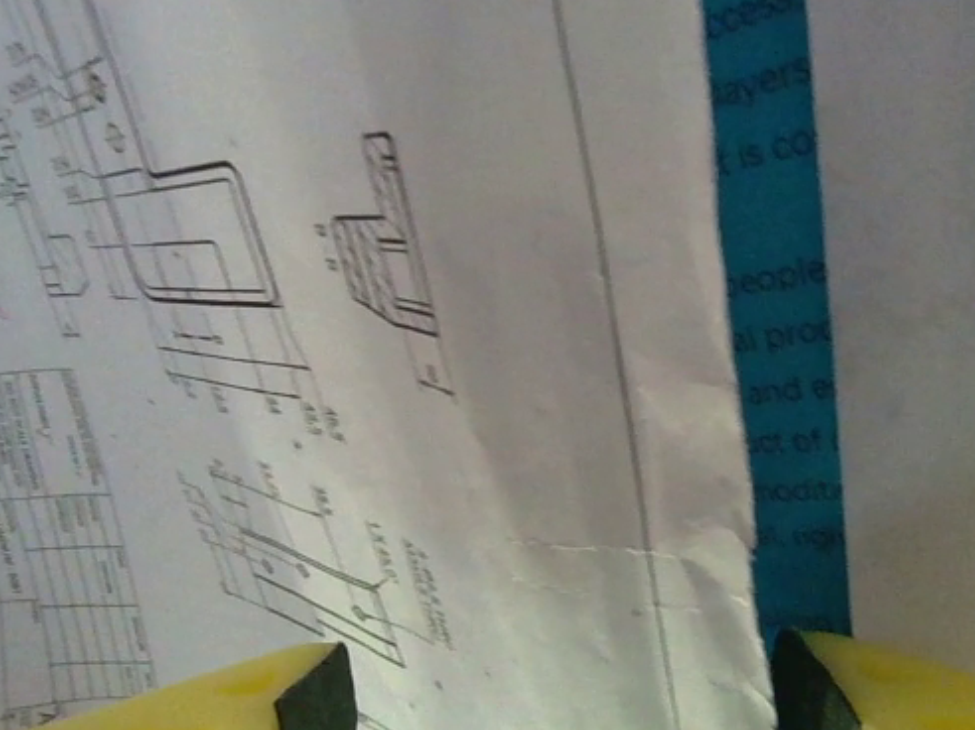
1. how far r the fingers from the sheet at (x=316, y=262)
Around 69 millimeters
